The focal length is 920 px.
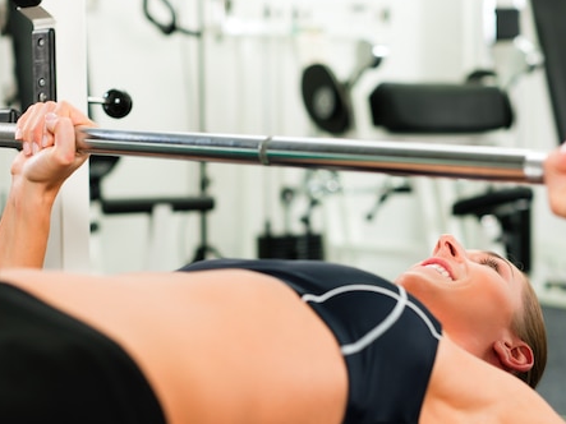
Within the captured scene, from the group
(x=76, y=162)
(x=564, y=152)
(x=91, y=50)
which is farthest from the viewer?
(x=91, y=50)

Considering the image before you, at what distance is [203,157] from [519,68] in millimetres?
3481

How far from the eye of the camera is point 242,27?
4.55 meters

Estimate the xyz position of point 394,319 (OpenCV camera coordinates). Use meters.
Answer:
(0.14, 0.14, 1.14)

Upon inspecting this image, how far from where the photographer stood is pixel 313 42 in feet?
15.2

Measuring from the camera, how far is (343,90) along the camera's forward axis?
4.23 m

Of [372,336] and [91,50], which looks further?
[91,50]

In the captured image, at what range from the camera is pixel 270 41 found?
501 cm

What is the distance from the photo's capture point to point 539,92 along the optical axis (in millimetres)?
5453

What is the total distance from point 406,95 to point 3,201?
185cm

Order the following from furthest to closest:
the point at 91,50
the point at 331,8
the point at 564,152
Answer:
the point at 331,8
the point at 91,50
the point at 564,152

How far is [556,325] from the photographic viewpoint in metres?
4.31

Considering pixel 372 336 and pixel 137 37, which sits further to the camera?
pixel 137 37

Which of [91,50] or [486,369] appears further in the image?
[91,50]

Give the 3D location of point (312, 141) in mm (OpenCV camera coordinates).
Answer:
(37, -89, 1151)

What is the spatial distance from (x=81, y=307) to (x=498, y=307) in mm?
741

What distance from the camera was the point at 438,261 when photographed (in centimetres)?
145

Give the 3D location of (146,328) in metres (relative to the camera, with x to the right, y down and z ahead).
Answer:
(-0.14, 0.12, 0.96)

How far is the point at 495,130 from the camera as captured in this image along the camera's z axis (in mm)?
4330

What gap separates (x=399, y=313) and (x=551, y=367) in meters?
2.57

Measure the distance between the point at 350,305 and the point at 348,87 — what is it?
3.26m

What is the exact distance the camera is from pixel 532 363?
4.86ft

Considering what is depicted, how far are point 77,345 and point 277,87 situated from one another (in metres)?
4.23
